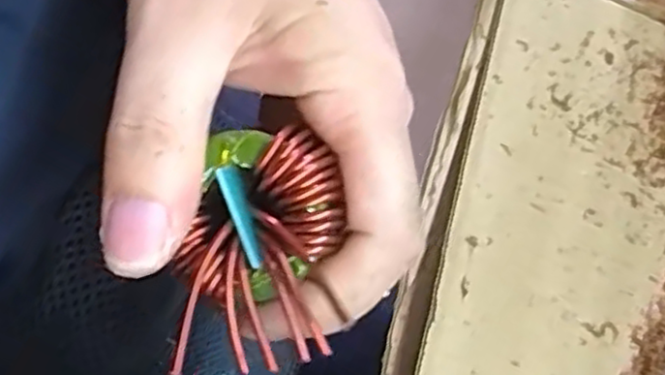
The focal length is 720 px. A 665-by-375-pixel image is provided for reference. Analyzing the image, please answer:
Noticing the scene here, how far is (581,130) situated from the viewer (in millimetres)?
284

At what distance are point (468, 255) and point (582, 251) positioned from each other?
0.161ft

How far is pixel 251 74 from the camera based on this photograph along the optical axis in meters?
0.186

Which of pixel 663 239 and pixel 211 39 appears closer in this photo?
pixel 211 39

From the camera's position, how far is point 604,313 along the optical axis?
278 millimetres

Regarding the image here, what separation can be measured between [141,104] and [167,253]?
0.034 metres

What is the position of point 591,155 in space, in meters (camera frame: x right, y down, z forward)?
(0.103, -0.013, 0.285)

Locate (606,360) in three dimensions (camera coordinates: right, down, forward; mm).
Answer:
(106, 67, 276)

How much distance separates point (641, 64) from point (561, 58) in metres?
0.038

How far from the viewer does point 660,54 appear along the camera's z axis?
0.978ft

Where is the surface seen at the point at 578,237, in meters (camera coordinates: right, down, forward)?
(0.096, 0.020, 0.279)

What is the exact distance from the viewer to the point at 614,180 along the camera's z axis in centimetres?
28.6

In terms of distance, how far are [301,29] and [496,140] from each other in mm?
122

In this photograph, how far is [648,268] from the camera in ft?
0.940

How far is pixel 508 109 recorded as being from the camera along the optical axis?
276 mm

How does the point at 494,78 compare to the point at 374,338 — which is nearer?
the point at 494,78

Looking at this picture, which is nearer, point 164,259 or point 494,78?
point 164,259

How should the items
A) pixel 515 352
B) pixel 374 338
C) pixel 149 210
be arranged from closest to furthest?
pixel 149 210 < pixel 515 352 < pixel 374 338

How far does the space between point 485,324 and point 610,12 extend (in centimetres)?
13.7

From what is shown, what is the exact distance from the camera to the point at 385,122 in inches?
6.86

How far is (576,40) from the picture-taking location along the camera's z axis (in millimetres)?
286

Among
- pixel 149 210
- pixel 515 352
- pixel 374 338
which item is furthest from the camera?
pixel 374 338
